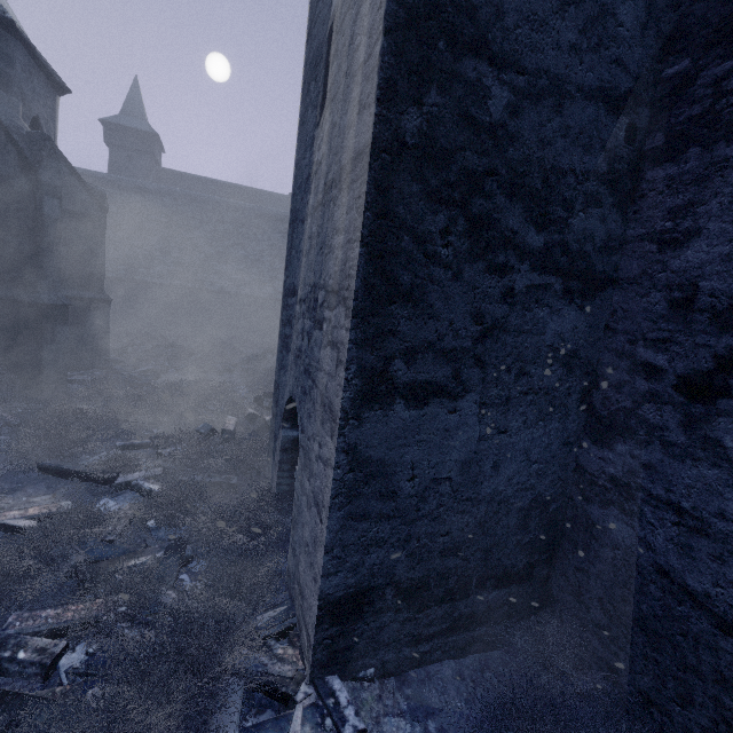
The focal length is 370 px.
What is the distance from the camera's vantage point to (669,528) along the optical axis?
2.78m

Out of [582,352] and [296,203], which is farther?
[296,203]

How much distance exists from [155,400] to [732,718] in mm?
9782

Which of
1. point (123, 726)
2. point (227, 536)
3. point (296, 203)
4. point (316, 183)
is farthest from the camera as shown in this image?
point (296, 203)

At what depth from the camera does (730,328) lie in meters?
2.52

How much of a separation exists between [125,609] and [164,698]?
3.55 ft

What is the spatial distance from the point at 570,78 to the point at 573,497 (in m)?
3.55

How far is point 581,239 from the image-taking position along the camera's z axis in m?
3.06

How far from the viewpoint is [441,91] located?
242 cm

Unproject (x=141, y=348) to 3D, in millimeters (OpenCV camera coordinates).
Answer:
(-8395, -662, 13672)

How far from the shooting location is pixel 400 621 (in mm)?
3090

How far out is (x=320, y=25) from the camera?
4141 mm

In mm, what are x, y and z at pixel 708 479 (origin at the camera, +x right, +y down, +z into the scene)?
(2401, 792, 2574)

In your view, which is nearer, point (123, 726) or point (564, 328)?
point (123, 726)

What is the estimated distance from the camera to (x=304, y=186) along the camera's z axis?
14.6 feet

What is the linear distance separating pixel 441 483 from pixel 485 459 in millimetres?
443

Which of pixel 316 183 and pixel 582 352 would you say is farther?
pixel 316 183

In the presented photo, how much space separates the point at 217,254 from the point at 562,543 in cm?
2300

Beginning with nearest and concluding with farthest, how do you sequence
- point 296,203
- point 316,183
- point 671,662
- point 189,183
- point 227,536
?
point 671,662, point 316,183, point 227,536, point 296,203, point 189,183

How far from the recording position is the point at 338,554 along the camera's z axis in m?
2.76

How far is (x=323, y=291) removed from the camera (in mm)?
3221

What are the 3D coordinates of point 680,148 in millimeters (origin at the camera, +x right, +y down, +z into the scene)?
(2463, -1709, 2871)

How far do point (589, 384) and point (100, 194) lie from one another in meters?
13.0
